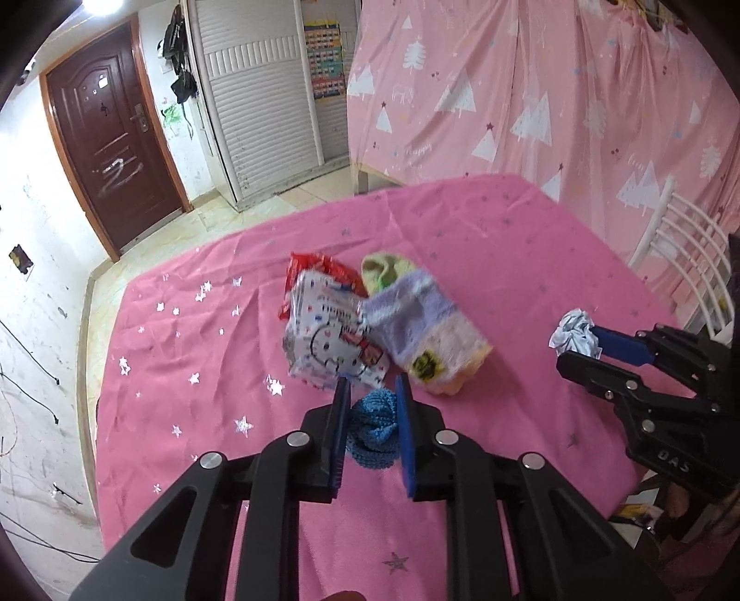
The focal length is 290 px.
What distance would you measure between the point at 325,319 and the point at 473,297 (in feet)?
0.402

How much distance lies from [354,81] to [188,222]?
167.1 centimetres

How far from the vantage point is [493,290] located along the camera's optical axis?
220 millimetres

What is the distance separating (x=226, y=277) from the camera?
0.248 m

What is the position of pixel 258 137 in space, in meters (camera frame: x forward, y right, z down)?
(1.594, -0.792, -1.239)

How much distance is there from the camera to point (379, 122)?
1293 mm

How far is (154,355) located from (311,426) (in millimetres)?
202

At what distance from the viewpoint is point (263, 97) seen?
1.400 m

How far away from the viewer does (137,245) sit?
1.805 meters

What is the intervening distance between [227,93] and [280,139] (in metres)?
0.574

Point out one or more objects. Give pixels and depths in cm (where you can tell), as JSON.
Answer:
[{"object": "pink tablecloth", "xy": [462, 258], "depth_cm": 24.6}, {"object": "green sock", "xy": [387, 269], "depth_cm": 18.4}, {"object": "red wrapper", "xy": [315, 264]}, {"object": "blue knitted ball", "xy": [376, 427], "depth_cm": 10.8}, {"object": "white chair", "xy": [680, 250]}, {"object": "Hello Kitty wrapper", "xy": [331, 345], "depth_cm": 15.3}]

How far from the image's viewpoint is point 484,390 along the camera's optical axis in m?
0.165

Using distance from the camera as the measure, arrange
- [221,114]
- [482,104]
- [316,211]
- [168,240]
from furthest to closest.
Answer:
[168,240]
[221,114]
[482,104]
[316,211]

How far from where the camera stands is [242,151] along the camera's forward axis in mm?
1585

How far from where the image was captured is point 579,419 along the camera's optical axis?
0.141m

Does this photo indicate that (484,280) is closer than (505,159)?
Yes

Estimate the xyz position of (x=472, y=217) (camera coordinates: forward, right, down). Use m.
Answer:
(0.288, 0.111, -0.108)

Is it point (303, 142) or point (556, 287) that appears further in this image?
point (303, 142)
